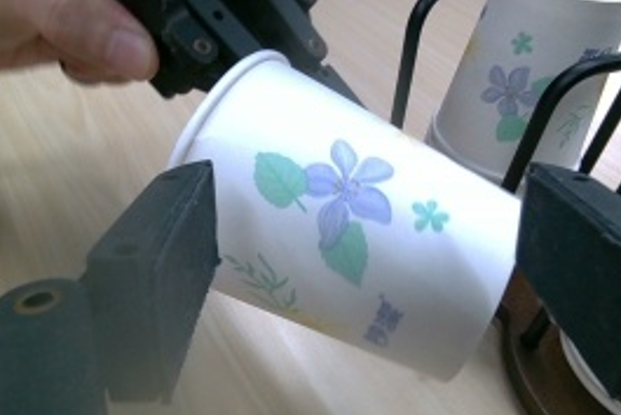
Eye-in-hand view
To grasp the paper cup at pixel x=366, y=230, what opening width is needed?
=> Best guess: 57 mm.
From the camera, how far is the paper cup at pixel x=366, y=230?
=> Close to 120 mm.
